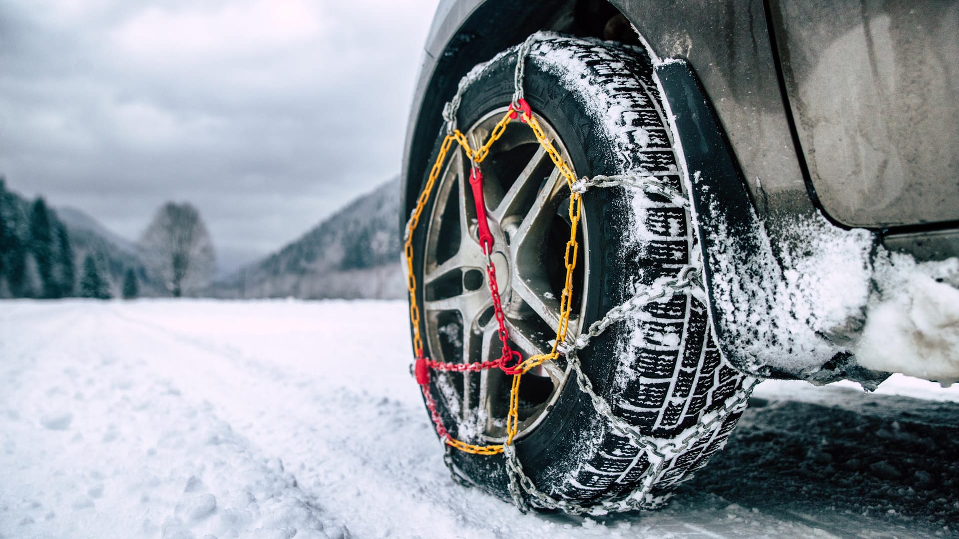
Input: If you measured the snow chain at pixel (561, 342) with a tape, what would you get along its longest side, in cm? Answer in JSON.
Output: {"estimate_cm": 57.8}
